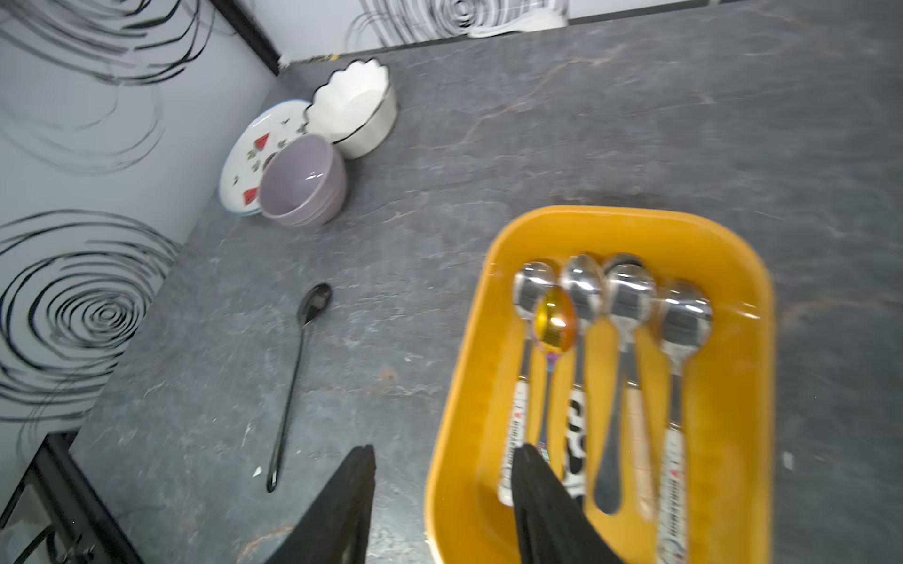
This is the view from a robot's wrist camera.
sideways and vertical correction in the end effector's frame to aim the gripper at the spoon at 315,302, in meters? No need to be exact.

left: 0.16 meters, down: 0.10 meters

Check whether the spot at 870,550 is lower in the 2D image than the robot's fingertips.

yes

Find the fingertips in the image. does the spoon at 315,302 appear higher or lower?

higher

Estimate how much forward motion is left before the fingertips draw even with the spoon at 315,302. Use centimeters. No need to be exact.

approximately 27 centimeters

